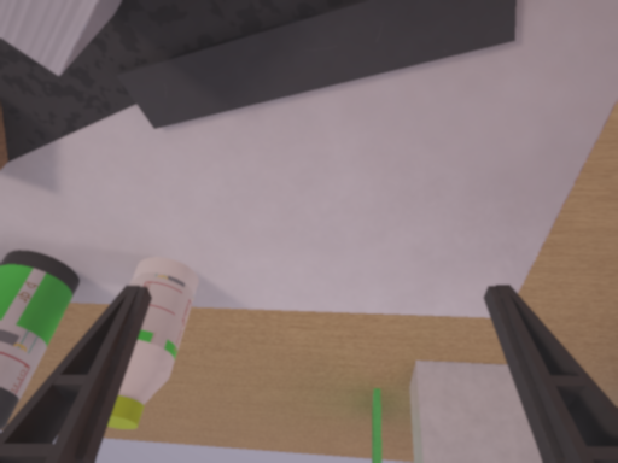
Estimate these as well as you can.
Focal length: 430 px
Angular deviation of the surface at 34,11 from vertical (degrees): 90
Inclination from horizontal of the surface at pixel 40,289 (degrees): 90
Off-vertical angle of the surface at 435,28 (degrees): 90
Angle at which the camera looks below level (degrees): 40
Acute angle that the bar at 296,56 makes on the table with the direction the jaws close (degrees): 17
